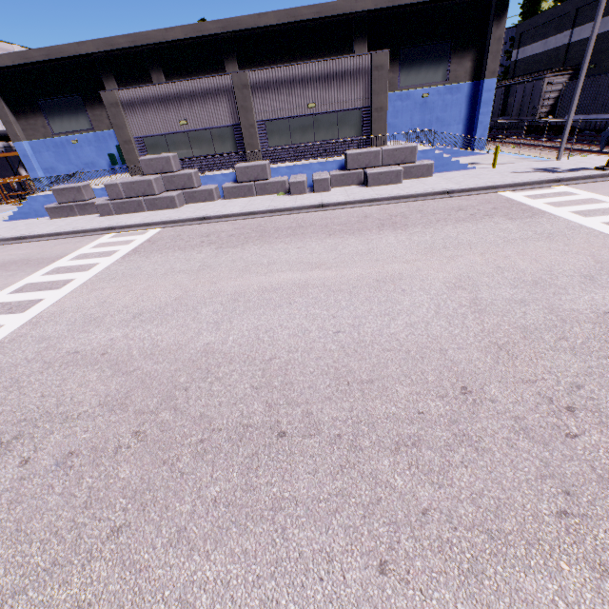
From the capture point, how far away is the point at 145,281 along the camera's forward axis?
957 cm

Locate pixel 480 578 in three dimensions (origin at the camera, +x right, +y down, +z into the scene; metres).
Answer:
(1.57, 2.44, 2.72)

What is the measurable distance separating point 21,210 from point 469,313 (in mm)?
27163

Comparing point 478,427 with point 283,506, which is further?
point 478,427

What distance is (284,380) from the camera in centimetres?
512

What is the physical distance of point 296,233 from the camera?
12102 mm

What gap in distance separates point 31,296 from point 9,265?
521 cm

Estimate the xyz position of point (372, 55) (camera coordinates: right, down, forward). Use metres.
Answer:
(3.79, -13.85, 16.95)

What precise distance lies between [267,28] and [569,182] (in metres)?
22.8

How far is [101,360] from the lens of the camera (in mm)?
6199

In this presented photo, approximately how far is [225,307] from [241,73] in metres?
16.8

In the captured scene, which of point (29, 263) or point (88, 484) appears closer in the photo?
point (88, 484)

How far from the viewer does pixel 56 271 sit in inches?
446

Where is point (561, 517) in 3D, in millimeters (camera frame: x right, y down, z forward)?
(2571, 2124, 3041)

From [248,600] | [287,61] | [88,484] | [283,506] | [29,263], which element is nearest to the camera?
[248,600]

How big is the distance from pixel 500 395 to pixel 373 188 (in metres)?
14.5

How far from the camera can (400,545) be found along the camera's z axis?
2.99 meters

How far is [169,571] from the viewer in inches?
119

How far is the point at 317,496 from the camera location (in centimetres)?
347

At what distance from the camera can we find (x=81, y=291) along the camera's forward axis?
941 cm

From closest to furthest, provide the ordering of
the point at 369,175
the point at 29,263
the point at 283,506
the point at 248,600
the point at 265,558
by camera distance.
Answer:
the point at 248,600 < the point at 265,558 < the point at 283,506 < the point at 29,263 < the point at 369,175

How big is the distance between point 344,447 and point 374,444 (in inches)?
15.0

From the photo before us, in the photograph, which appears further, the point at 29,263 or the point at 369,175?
the point at 369,175
